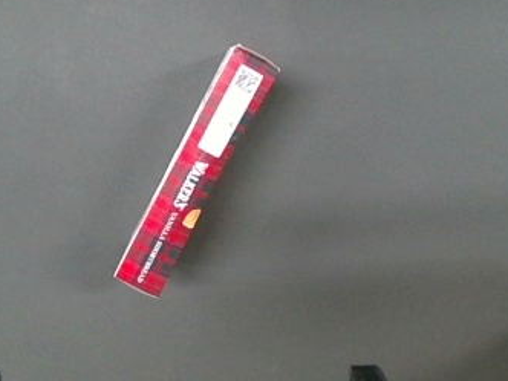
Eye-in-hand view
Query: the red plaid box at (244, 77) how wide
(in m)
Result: 0.038 meters
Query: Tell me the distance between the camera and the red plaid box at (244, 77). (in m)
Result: 0.455 meters
